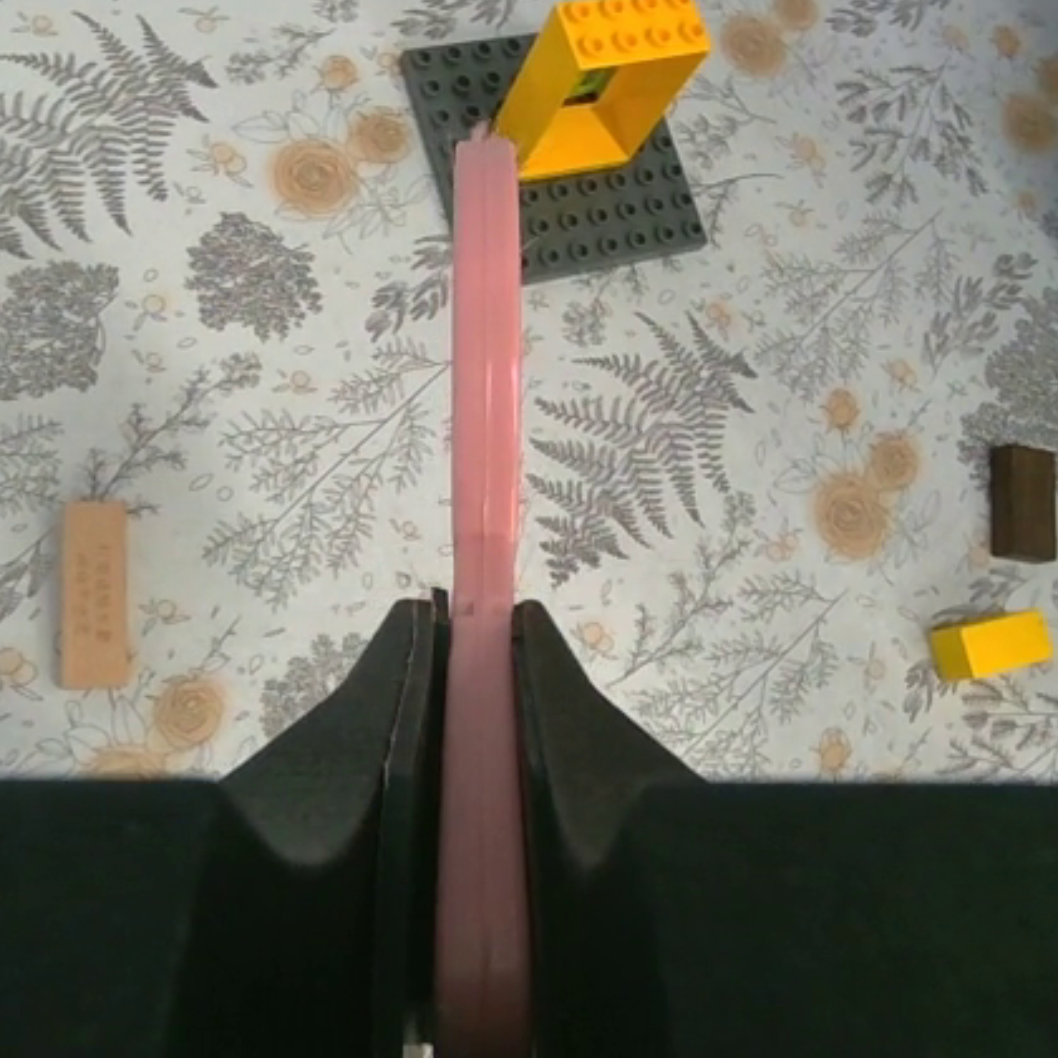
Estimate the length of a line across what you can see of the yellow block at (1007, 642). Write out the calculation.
Real span ≈ 5.9 cm
Edges: (936, 658), (1049, 634)
Apparent span = √((1049 − 936)² + (658 − 634)²) = 116 px
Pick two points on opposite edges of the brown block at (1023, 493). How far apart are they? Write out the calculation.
Real span ≈ 6.0 cm
Edges: (1023, 447), (1023, 560)
Apparent span = 560 − 447 = 113 px
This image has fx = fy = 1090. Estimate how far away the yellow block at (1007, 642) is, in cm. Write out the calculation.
Depth = focal length × real span / apparent span = 1090 × 5.9 / 116 = 55.4 cm
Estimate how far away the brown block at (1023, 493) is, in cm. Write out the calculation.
Depth = focal length × real span / apparent span = 1090 × 6.0 / 113 = 57.9 cm
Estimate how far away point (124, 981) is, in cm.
3.1
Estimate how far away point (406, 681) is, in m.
0.108
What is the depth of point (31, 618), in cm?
44.1
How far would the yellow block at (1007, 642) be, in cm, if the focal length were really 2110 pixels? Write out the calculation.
Depth = focal length × real span / apparent span = 2110 × 5.9 / 116 = 107.3 cm
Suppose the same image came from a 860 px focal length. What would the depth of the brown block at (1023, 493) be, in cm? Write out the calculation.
Depth = focal length × real span / apparent span = 860 × 6.0 / 113 = 45.7 cm
